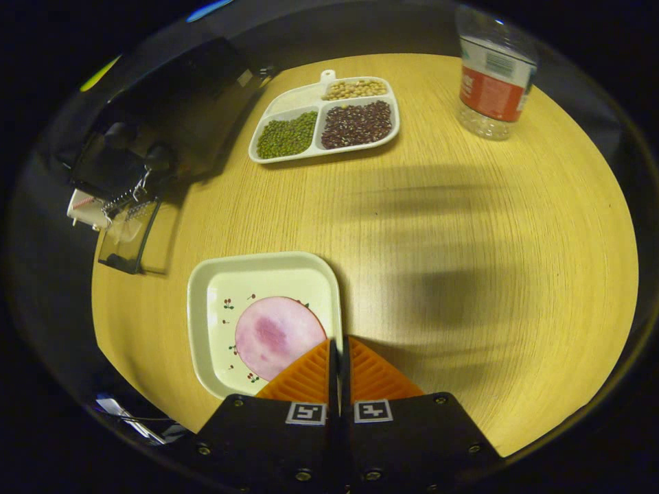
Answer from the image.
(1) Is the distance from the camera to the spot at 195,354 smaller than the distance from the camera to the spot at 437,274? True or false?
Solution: false
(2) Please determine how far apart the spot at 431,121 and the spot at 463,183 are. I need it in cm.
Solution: approx 8.5cm
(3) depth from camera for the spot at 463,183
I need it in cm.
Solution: 14.1cm from the camera.
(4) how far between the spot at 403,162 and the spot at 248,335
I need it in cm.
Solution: Around 20.2cm, point to point.
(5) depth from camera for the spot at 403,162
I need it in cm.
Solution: Roughly 16.1cm.
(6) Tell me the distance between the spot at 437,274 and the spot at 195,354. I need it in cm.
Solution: Roughly 22.2cm in a straight line.
